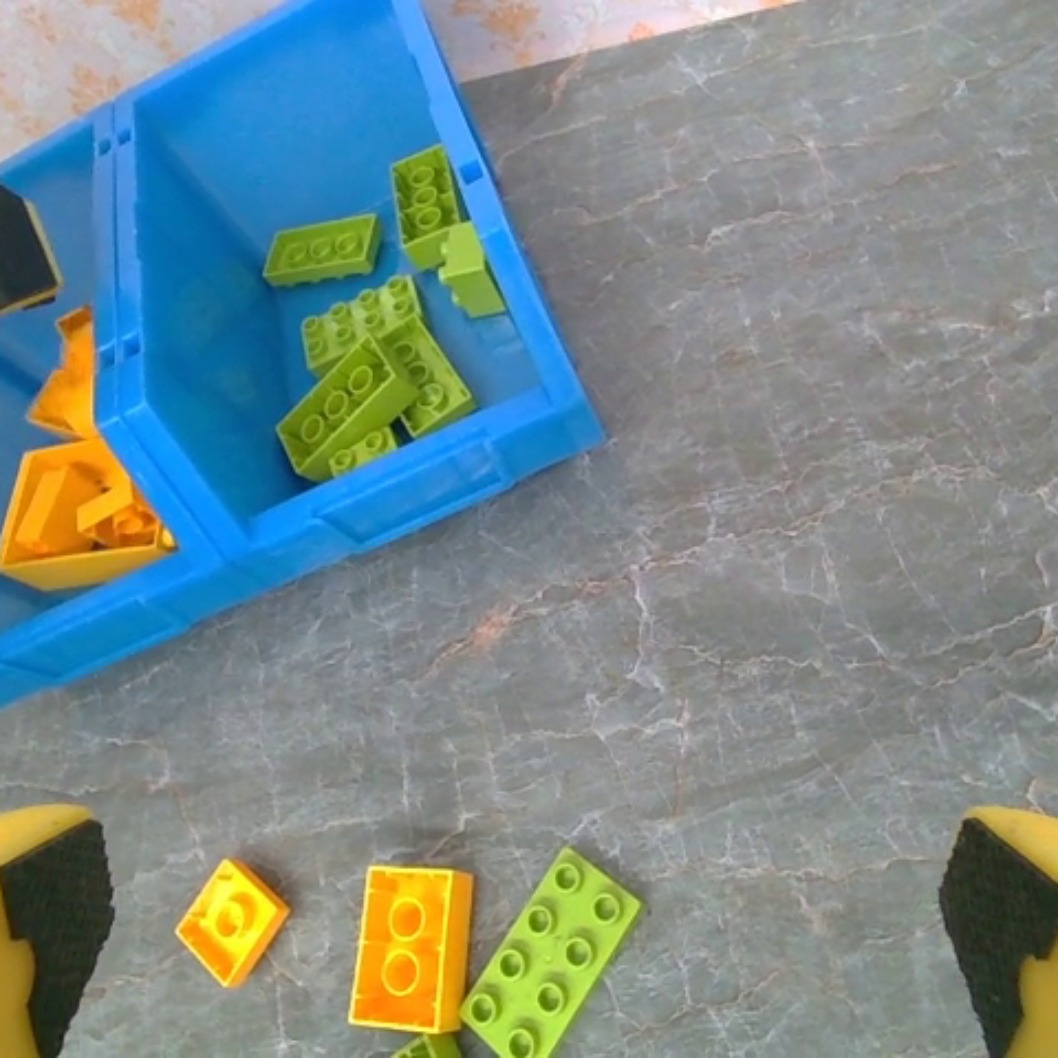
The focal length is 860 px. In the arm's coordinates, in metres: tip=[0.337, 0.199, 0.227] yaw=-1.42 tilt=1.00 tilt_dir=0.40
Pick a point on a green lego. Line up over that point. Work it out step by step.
Green lego: at (554, 953)
Spot straight below the gripper: (763, 937)
Gap right in the picture ≈ -0.065 m
Gap up in the picture ≈ -0.004 m
Picture right, in the arm's axes = (cos(yaw), sin(yaw)) = (cos(-1.42), sin(-1.42)) = (0.150, -0.989)
Picture up, in the arm's axes = (-sin(yaw), cos(yaw)) = (0.989, 0.150)
Move = gap right × picture right + gap up × picture up = -0.065 × (0.150, -0.989) + (-0.004) × (0.989, 0.150) = (-0.014, 0.064) m
Goal = tip + move = (0.337, 0.199) + (-0.014, 0.064) = (0.323, 0.263) m
Distance to move = √((-0.014)² + 0.064²) = 0.066 m
Lined up before the move (within 0.02 m)? 0.066 ≥ 0.02, so no
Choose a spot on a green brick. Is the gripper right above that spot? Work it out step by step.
Green brick: at (360, 397)
Spot straight below the gripper: (763, 937)
Gap right in the picture ≈ -0.142 m
Gap up in the picture ≈ 0.216 m
Picture right, in the arm's axes = (cos(yaw), sin(yaw)) = (cos(-1.42), sin(-1.42)) = (0.150, -0.989)
Picture up, in the arm's axes = (-sin(yaw), cos(yaw)) = (0.989, 0.150)
Move = gap right × picture right + gap up × picture up = -0.142 × (0.150, -0.989) + 0.216 × (0.989, 0.150) = (0.192, 0.173) m
Goal = tip + move = (0.337, 0.199) + (0.192, 0.173) = (0.529, 0.372) m
Distance to move = √(0.192² + 0.173²) = 0.258 m
Lined up (within 0.02 m)? 0.258 ≥ 0.02, so no
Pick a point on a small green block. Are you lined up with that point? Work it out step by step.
Small green block: at (340, 247)
Spot straight below the gripper: (763, 937)
Gap right in the picture ≈ -0.173 m
Gap up in the picture ≈ 0.332 m
Picture right, in the arm's axes = (cos(yaw), sin(yaw)) = (cos(-1.42), sin(-1.42)) = (0.150, -0.989)
Picture up, in the arm's axes = (-sin(yaw), cos(yaw)) = (0.989, 0.150)
Move = gap right × picture right + gap up × picture up = -0.173 × (0.150, -0.989) + 0.332 × (0.989, 0.150) = (0.302, 0.221) m
Goal = tip + move = (0.337, 0.199) + (0.302, 0.221) = (0.639, 0.420) m
Distance to move = √(0.302² + 0.221²) = 0.374 m
Lined up (within 0.02 m)? 0.374 ≥ 0.02, so no
